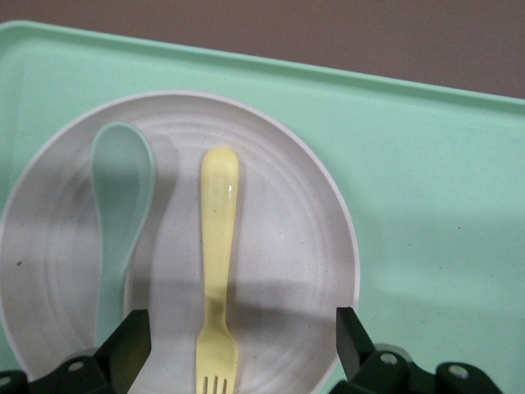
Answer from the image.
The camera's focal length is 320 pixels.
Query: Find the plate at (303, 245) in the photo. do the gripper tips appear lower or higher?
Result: lower
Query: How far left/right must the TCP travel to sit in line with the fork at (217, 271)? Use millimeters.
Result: 16 millimeters to the left
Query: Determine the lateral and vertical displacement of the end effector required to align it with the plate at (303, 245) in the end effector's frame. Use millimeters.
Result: 35 millimeters to the right / 27 millimeters up
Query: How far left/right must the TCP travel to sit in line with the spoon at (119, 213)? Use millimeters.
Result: 69 millimeters to the left
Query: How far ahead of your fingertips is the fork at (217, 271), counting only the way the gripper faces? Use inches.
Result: 0.9 inches
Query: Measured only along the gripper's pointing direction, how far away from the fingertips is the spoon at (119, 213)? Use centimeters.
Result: 1.7 centimeters
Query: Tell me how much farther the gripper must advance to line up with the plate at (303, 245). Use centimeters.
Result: 3.2 centimeters
